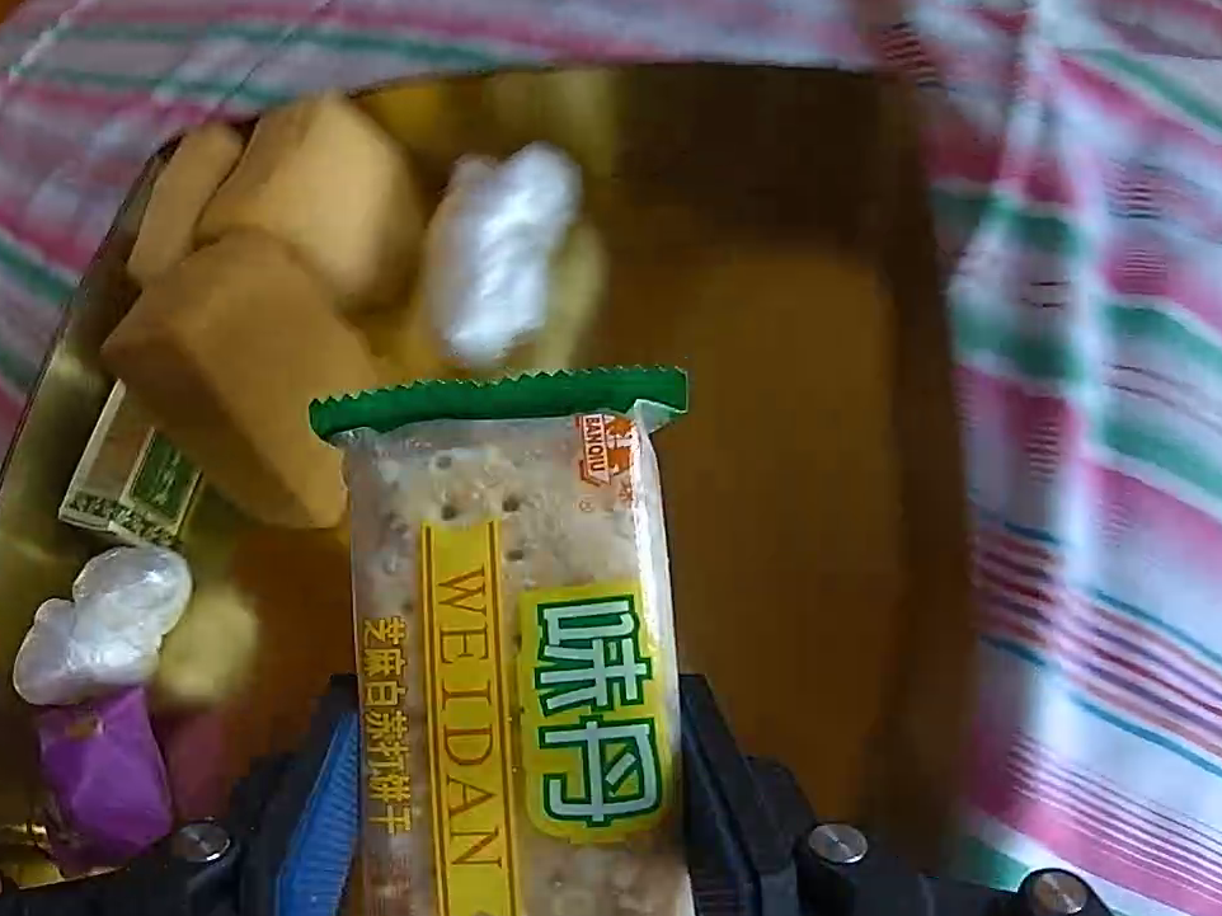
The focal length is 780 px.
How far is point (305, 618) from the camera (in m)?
0.233
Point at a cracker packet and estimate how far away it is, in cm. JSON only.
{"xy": [529, 895], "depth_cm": 9.5}
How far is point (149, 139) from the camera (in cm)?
36.5
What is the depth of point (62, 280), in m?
0.340
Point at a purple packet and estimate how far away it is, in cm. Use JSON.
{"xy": [98, 751], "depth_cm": 19.4}
